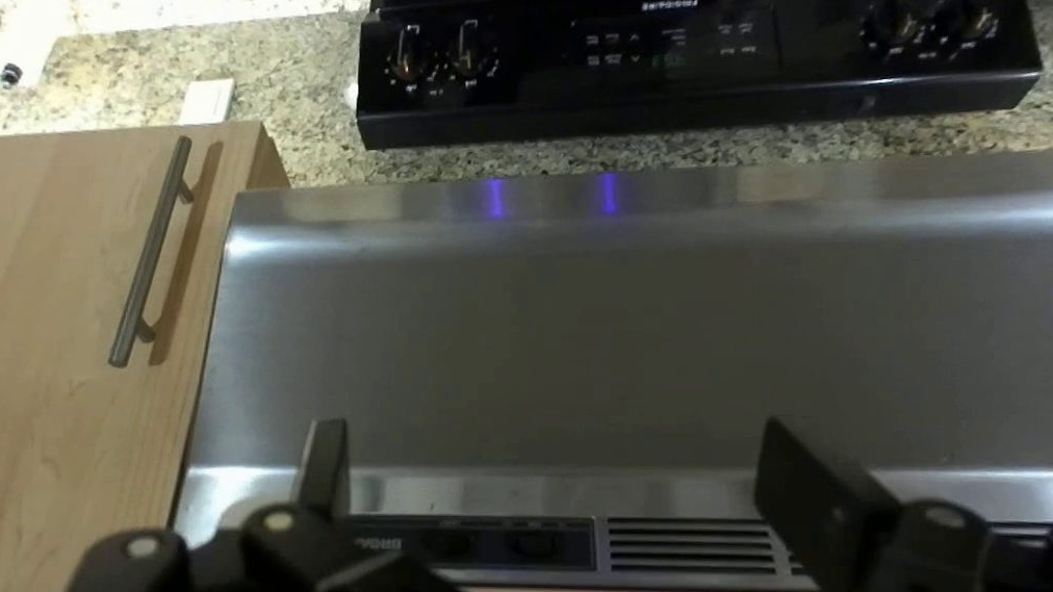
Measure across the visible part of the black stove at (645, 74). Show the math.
Actual span ≈ 76.6 cm
Edge pixels: (359, 74), (1038, 74)
Span in the image = 1038 - 359 = 679 px
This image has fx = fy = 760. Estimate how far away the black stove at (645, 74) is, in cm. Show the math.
Distance from the camera = focal length * actual span / span in the image = 760 * 76.6 / 679 = 85.7 cm
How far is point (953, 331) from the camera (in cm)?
35.1
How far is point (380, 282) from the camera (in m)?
0.36
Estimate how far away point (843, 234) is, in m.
0.33
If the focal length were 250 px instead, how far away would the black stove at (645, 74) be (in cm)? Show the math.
Distance from the camera = focal length * actual span / span in the image = 250 * 76.6 / 679 = 28.2 cm
